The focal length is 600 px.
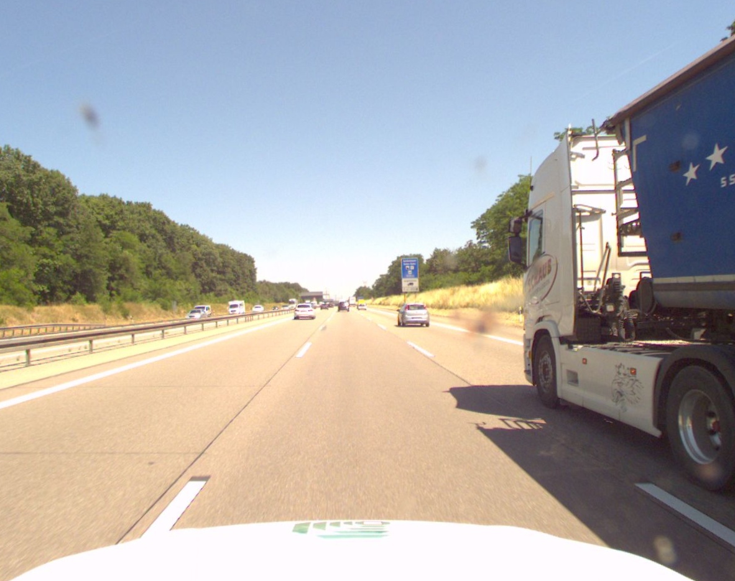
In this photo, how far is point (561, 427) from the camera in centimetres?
734

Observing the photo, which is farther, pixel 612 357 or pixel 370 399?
pixel 370 399

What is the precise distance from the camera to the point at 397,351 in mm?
18676

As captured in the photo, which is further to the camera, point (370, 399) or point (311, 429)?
point (370, 399)

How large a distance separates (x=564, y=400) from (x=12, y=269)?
228 ft

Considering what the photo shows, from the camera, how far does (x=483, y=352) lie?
1816cm

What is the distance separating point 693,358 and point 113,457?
561 centimetres

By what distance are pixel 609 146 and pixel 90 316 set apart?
227ft

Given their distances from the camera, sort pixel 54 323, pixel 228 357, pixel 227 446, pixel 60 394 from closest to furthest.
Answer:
pixel 227 446
pixel 60 394
pixel 228 357
pixel 54 323

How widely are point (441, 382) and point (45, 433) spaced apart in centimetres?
686

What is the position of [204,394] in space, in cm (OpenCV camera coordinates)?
(-279, 174, 1007)

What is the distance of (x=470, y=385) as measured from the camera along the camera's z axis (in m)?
11.1

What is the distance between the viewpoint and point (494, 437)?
6898mm

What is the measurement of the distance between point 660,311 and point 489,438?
240 centimetres

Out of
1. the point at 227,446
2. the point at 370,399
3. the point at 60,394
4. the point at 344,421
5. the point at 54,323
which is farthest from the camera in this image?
the point at 54,323

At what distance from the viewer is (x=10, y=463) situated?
573 centimetres

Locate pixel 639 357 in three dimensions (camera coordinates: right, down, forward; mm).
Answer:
(2603, 649, 5988)

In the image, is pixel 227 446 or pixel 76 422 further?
pixel 76 422

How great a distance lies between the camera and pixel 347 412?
8377mm

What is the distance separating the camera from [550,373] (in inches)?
347

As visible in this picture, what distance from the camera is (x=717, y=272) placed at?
4999 millimetres

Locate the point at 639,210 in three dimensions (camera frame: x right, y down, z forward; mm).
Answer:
(3079, -892, 7085)

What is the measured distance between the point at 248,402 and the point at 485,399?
3.65 m
